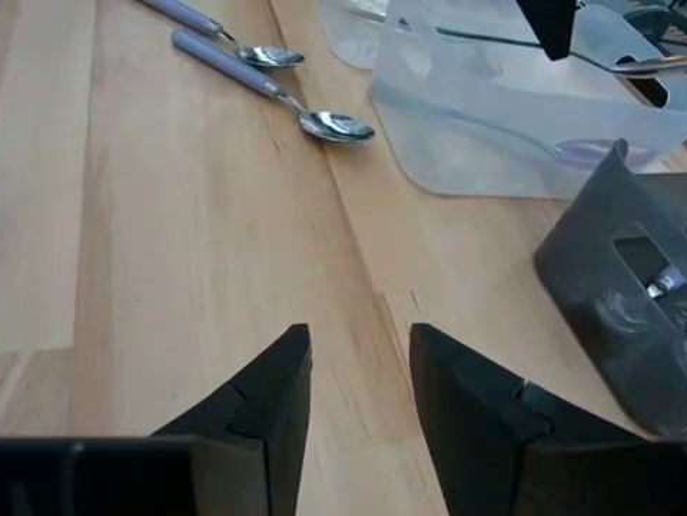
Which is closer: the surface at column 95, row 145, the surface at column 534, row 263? The nearer one is the surface at column 95, row 145.
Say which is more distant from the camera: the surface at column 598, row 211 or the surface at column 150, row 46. The surface at column 150, row 46 sits farther back.
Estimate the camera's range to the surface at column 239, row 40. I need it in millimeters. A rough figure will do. Around 349 millimetres.
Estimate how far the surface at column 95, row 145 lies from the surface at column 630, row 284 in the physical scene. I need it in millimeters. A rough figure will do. The distance is about 284 millimetres.
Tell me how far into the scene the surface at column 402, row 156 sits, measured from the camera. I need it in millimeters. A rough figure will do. It's about 316 millimetres away.
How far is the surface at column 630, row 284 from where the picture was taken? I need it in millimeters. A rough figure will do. It's 226 millimetres away.
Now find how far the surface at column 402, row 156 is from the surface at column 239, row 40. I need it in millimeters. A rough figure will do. Straight line: 157 millimetres.
